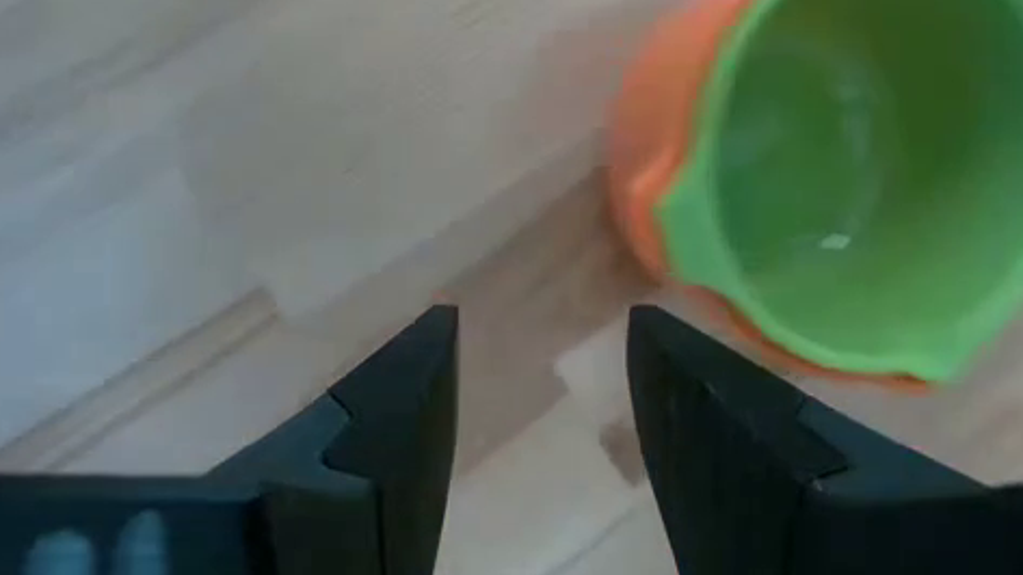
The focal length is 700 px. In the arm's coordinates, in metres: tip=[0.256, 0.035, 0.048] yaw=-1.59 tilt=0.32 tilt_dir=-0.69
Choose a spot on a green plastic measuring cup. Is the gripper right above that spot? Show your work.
Green plastic measuring cup: at (939, 96)
Spot straight below the gripper: (477, 270)
Offset right in the picture ≈ 0.090 m
Offset up in the picture ≈ 0.040 m
Picture right, in the arm's axes = (cos(yaw), sin(yaw)) = (cos(-1.59), sin(-1.59)) = (-0.019, -1.000)
Picture up, in the arm's axes = (-sin(yaw), cos(yaw)) = (1.000, -0.019)
Move = offset right · picture right + offset up · picture up = 0.090 · (-0.019, -1.000) + 0.040 · (1.000, -0.019) = (0.038, -0.091) m
New position = tip + move = (0.256, 0.035) + (0.038, -0.091) = (0.294, -0.056) m
Distance to move = √(0.038² + (-0.091)²) = 0.099 m
Lined up (within 0.02 m)? 0.099 ≥ 0.02, so no
